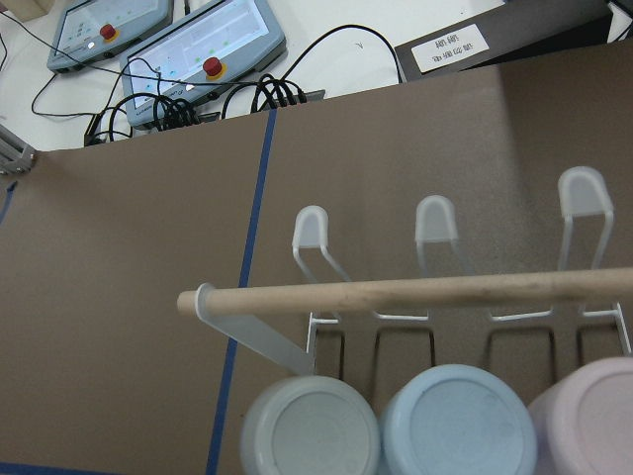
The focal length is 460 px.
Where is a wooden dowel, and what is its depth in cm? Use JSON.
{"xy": [607, 284], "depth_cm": 17.4}
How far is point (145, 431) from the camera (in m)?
0.41
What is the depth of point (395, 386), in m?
0.35
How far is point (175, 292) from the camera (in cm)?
46.7
